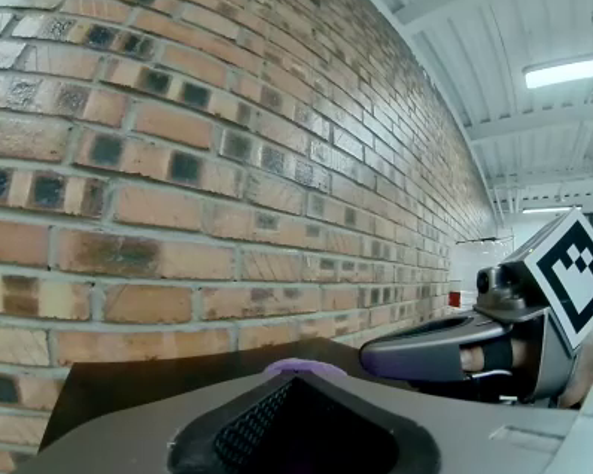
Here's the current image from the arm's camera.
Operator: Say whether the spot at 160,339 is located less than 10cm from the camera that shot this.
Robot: no
